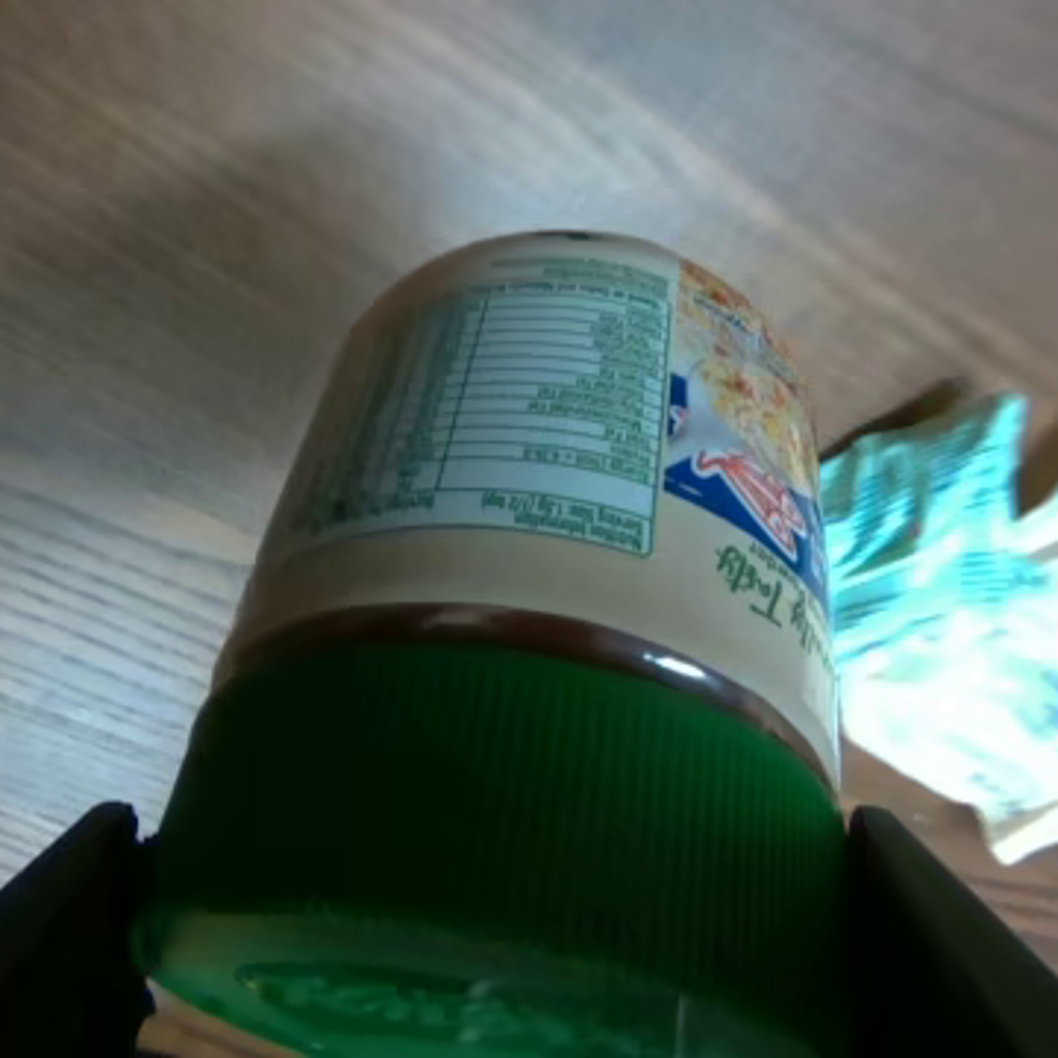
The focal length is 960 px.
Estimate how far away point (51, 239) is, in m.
0.253
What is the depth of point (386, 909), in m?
0.069
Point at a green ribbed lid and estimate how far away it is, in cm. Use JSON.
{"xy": [498, 853], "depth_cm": 7.0}
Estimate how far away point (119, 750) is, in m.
0.311
